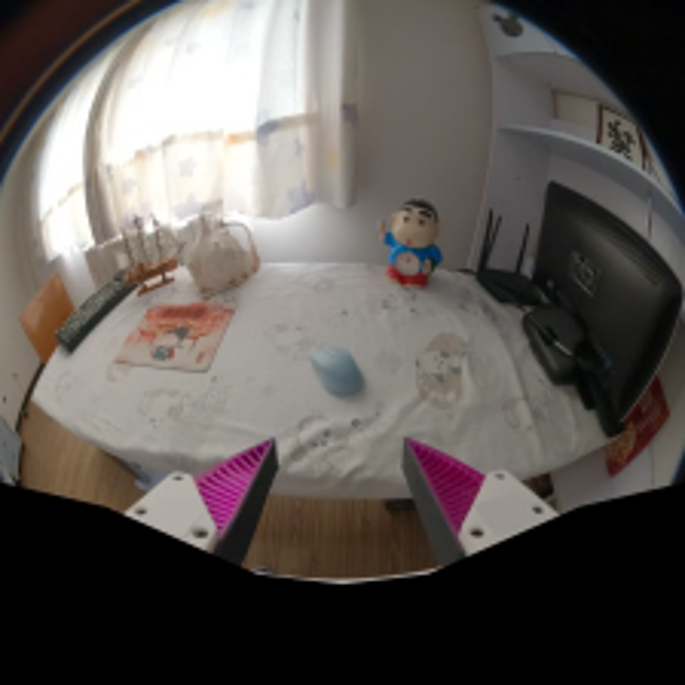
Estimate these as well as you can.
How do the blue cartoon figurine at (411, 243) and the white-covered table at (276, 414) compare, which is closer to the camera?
white-covered table

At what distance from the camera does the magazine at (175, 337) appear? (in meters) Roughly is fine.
0.48

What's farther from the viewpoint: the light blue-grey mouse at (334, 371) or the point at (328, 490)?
light blue-grey mouse at (334, 371)

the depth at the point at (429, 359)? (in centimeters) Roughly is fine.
48

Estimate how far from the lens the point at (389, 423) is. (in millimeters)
378

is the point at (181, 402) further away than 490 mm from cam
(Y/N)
N

